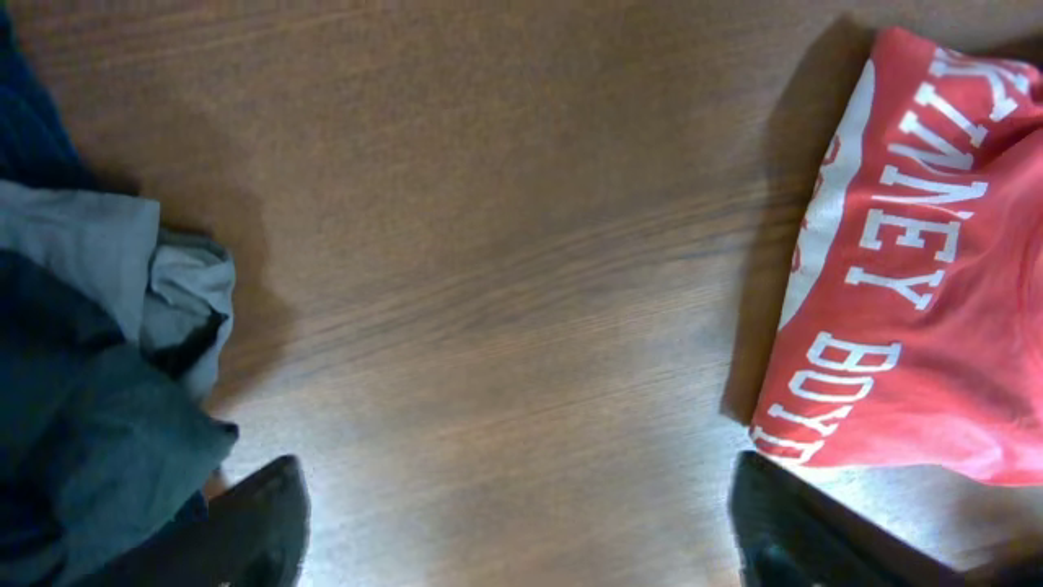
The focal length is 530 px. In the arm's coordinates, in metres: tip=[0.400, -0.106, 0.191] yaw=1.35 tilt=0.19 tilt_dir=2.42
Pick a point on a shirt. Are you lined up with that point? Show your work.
Shirt: pixel (929, 310)
Where the gripper would land: (488, 250)
Error right in the picture ≈ 0.230 m
Error up in the picture ≈ -0.025 m
Picture right, in the arm's axes = (cos(yaw), sin(yaw)) = (cos(1.35), sin(1.35)) = (0.219, 0.976)
Picture up, in the arm's axes = (-sin(yaw), cos(yaw)) = (-0.976, 0.219)
Move = error right × picture right + error up × picture up = 0.230 × (0.219, 0.976) + (-0.025) × (-0.976, 0.219) = (0.075, 0.219) m
New position = tip + move = (0.400, -0.106) + (0.075, 0.219) = (0.475, 0.113) m
Length of the move = √(0.075² + 0.219²) = 0.231 m
Lined up (within 0.02 m)? 0.231 ≥ 0.02, so no
